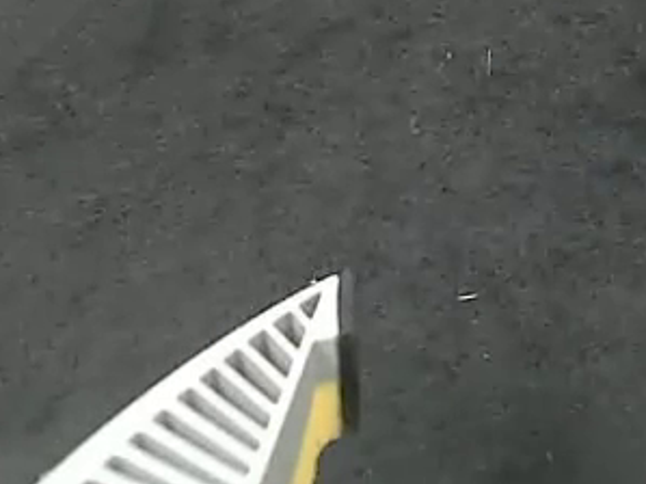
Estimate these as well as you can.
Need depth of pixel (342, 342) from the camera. Somewhere near 0.122m.
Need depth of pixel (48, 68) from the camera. Somewhere near 0.196m.
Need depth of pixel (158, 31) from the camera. Somewhere near 0.197m.
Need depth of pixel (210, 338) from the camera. Somewhere near 0.174m.
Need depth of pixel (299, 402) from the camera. Somewhere near 0.112m.
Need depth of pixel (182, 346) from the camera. Somewhere near 0.174m.
